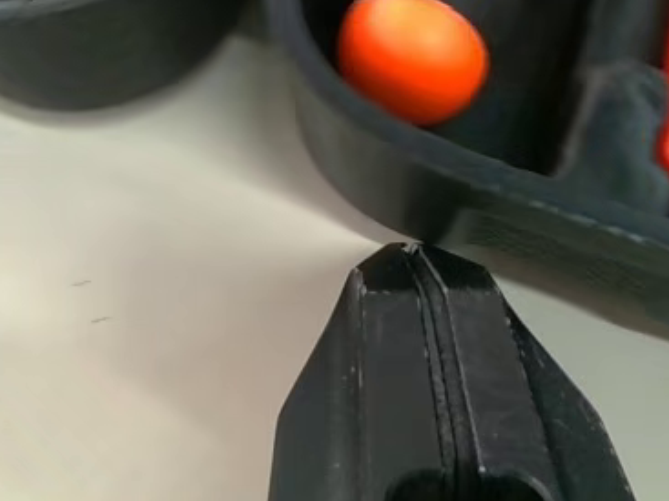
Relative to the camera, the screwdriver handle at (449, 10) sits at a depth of 3.6 inches.
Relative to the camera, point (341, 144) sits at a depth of 3.4 inches.
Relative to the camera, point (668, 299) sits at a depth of 3.3 inches.
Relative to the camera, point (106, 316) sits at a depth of 3.9 inches.
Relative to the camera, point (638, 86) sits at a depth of 3.5 inches.
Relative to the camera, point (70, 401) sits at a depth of 3.7 inches.
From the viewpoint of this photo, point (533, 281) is 4.1 inches away.
